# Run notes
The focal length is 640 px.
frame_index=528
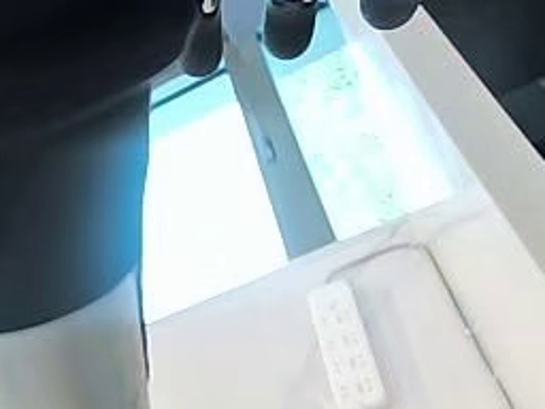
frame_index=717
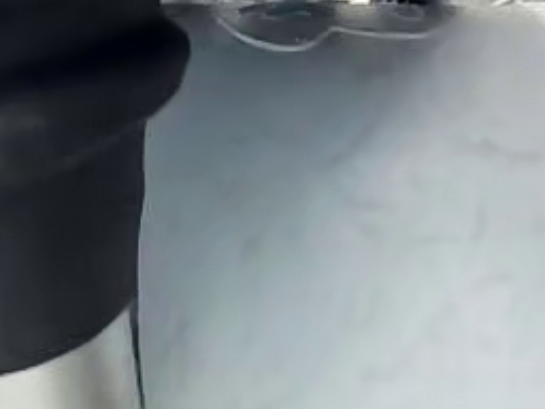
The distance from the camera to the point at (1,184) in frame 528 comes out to 2 in.
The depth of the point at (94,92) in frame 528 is 2 in.
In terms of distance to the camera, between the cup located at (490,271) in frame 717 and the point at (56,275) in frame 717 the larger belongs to the cup located at (490,271) in frame 717.
